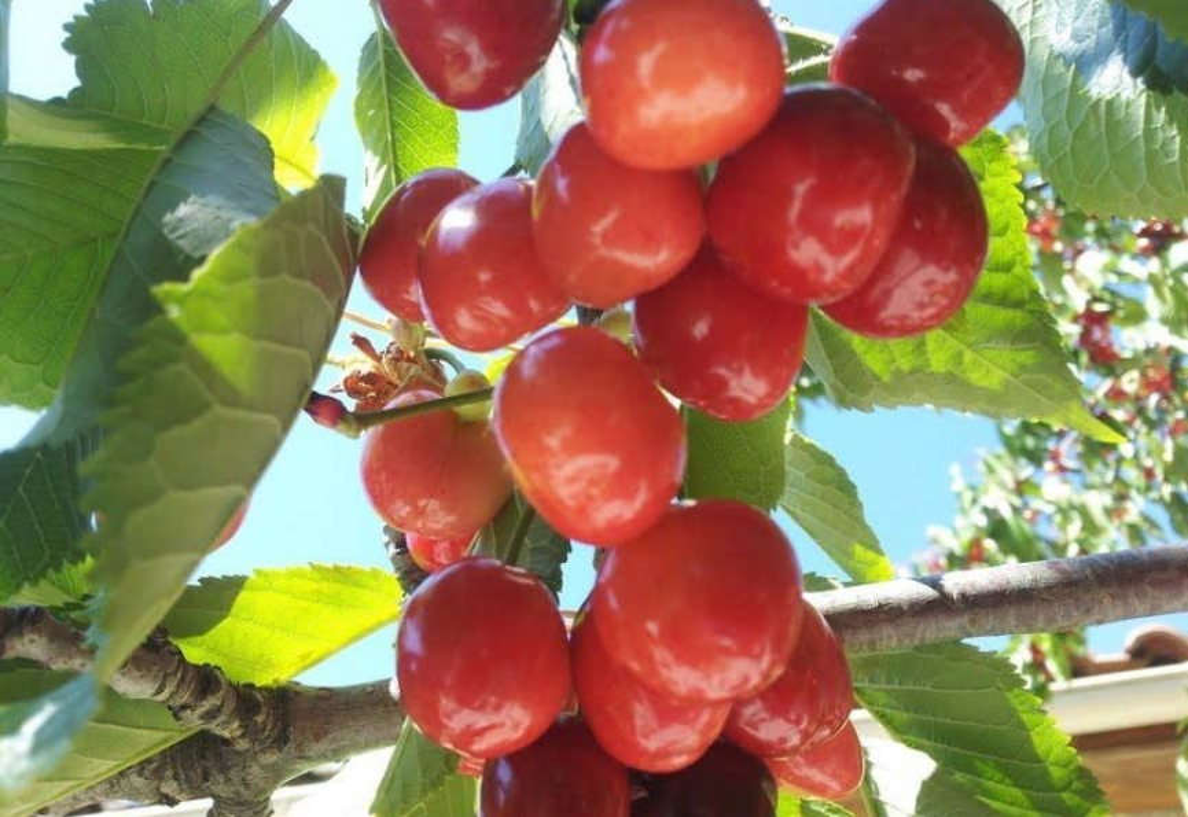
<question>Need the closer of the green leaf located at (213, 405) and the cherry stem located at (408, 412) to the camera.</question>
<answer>Going with the green leaf.</answer>
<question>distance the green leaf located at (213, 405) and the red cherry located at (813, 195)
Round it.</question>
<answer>Around 3 inches.</answer>
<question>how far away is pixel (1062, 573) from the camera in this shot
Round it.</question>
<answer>That's 11 inches.</answer>
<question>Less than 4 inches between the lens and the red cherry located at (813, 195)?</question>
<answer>no</answer>
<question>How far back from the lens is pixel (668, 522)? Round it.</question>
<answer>That's 8 inches.</answer>
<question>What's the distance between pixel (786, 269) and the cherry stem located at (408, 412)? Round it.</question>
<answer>Estimated: 3 inches.</answer>
